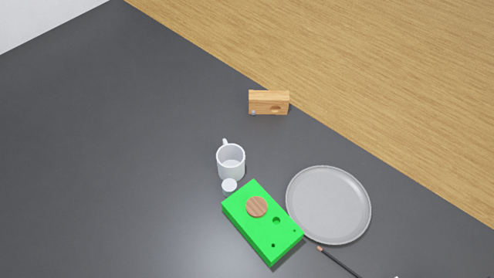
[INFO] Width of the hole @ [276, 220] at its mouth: 0.019 m
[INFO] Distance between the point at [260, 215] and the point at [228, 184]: 0.121 m
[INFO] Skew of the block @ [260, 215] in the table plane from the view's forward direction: 41 deg
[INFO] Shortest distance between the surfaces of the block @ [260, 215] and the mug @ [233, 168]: 0.038 m
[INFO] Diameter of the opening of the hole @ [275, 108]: 0.033 m
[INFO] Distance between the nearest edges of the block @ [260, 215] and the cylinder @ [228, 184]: 0.010 m
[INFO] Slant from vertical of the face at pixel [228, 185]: 90 deg
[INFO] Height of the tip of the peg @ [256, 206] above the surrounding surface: 0.010 m
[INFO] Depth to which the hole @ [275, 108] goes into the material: 0.011 m
